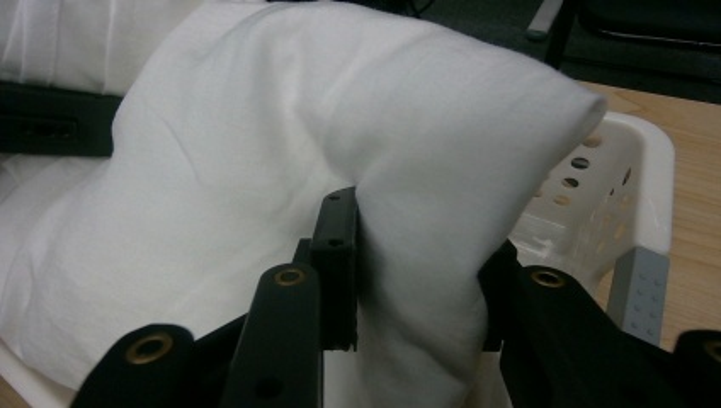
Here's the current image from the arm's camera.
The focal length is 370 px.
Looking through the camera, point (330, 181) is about 0.103m away.
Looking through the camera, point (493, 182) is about 0.071m away.
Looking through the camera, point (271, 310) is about 0.061m away.
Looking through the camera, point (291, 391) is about 0.046m away.
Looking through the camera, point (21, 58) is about 0.125m away.
